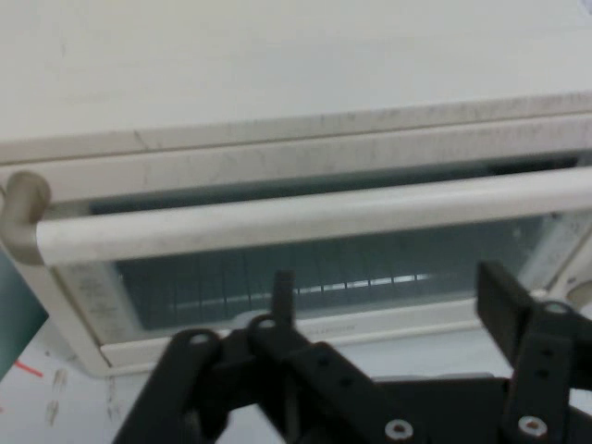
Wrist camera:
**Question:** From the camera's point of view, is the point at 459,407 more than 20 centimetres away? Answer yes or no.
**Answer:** no

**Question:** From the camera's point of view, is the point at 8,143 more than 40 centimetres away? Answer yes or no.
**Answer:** no

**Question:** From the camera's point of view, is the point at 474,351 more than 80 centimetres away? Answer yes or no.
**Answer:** no

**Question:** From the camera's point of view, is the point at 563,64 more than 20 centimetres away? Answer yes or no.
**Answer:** yes

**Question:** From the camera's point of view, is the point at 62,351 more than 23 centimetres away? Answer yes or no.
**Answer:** yes

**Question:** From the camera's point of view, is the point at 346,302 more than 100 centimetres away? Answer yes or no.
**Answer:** no

